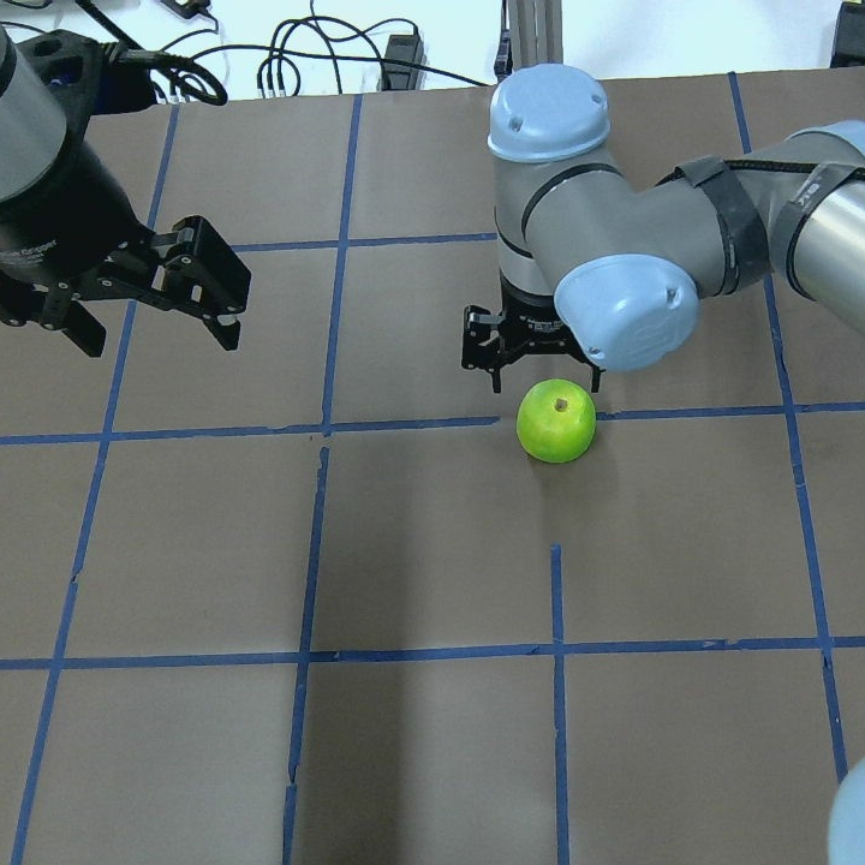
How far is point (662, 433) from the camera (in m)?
0.870
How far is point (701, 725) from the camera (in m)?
0.750
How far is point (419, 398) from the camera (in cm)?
90.2
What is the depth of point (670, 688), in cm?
76.8
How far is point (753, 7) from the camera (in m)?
1.226
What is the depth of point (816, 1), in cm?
122.0
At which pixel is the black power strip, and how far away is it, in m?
(401, 47), 1.213 m
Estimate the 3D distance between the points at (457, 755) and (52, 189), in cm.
55.9
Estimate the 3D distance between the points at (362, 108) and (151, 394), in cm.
45.7
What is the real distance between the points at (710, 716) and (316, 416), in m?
0.500
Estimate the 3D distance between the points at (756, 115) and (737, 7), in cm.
29.1
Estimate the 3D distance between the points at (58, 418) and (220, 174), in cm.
35.8
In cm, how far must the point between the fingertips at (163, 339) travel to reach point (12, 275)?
9.1
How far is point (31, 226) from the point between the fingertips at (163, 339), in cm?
15.7
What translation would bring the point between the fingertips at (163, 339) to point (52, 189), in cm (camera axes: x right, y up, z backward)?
1.4, 5.4, 15.2
